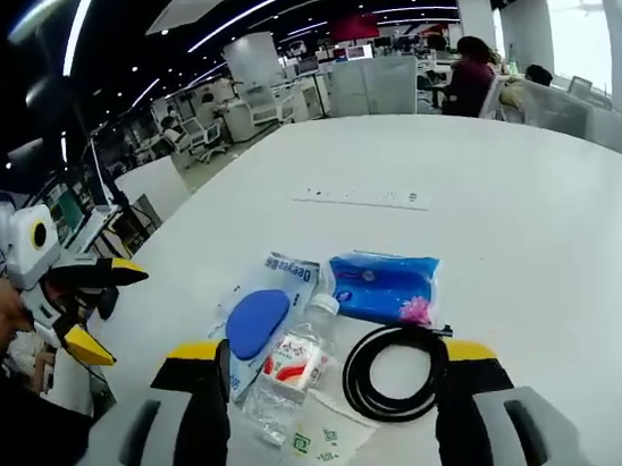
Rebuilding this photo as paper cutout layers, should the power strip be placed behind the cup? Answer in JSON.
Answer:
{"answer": "yes"}
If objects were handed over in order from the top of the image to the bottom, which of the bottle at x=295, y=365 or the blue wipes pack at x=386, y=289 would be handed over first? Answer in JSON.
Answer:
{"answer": "the blue wipes pack"}
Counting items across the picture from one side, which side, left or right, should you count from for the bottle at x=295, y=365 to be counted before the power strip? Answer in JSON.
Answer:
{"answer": "left"}
